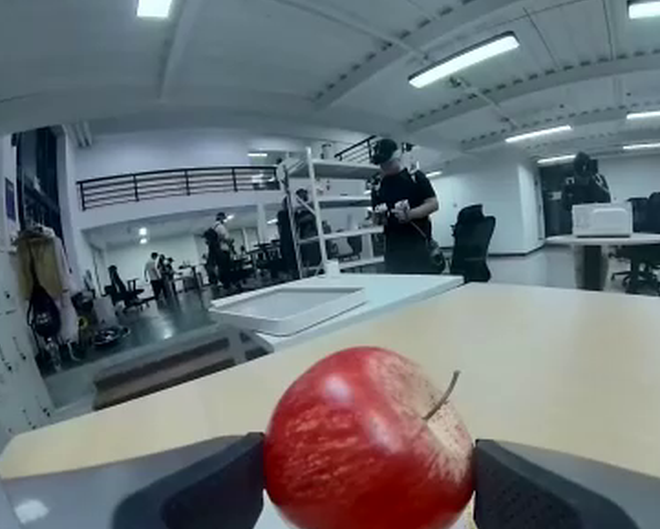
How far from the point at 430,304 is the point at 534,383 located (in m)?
0.346

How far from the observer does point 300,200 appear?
3.366 m

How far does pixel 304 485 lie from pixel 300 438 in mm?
15

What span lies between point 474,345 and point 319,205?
3.115 meters

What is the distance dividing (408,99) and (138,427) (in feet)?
14.828

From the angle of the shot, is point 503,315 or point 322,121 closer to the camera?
point 503,315

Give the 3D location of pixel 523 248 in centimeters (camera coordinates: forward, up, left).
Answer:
(443.3, 40.7, -356.9)

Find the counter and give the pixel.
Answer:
(644,376)

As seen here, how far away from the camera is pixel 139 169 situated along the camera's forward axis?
6230mm

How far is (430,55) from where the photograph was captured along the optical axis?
8.336 ft

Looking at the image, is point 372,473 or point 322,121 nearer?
point 372,473

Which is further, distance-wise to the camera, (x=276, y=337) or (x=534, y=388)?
(x=276, y=337)

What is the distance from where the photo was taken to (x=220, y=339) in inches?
104.29

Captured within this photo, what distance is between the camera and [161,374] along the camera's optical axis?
2.069 metres

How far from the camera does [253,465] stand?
0.255 feet

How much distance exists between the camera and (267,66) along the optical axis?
8.892 feet

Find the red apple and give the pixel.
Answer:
[370, 453]

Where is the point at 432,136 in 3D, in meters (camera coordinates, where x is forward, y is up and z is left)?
(4.813, 2.440, -1.834)

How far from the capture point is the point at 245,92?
3109mm
